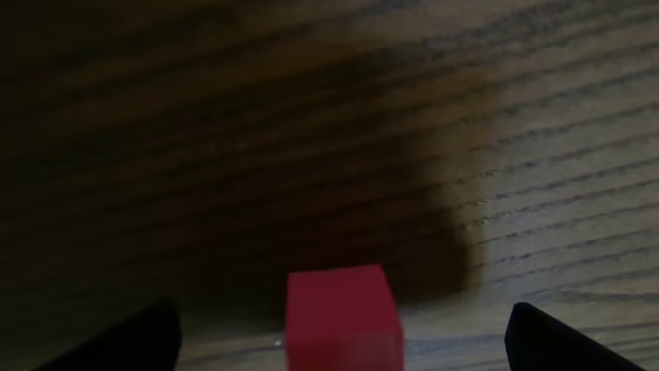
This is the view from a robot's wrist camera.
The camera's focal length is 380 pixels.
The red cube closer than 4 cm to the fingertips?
yep
